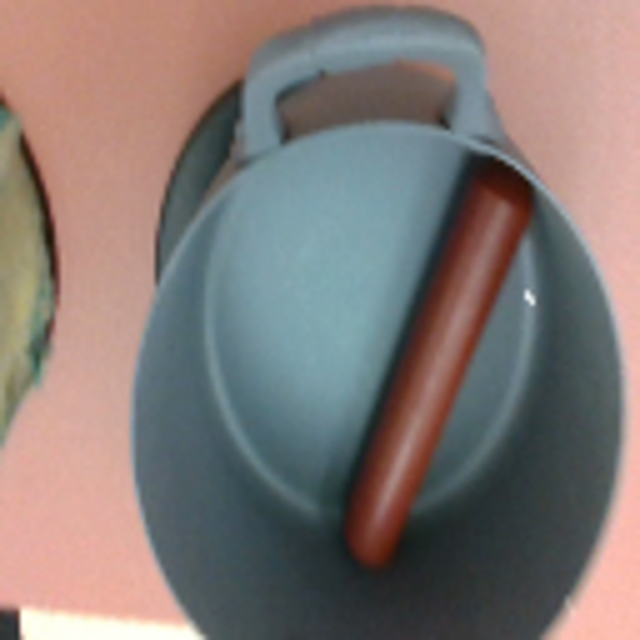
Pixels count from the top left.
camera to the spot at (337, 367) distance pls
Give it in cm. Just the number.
20.1
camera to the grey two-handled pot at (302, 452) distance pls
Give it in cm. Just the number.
20.8
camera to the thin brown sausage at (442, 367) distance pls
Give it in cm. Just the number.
18.0
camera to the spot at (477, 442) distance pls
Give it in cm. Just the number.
19.9
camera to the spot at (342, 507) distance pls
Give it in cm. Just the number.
21.0
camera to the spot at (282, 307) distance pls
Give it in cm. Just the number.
19.7
